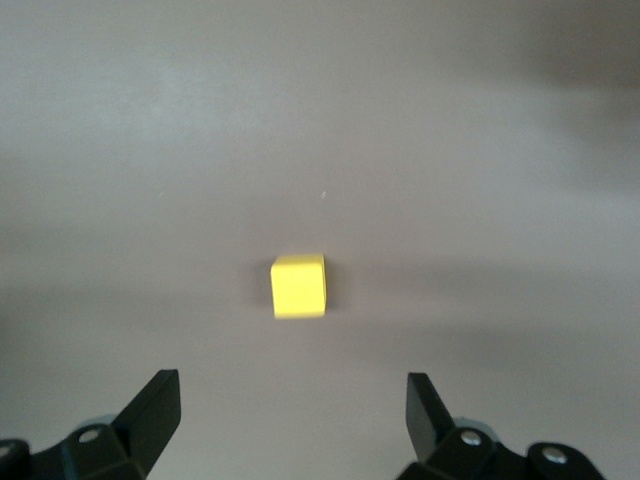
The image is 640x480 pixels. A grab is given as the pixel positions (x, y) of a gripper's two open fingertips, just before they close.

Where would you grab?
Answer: [[266, 282], [334, 280]]

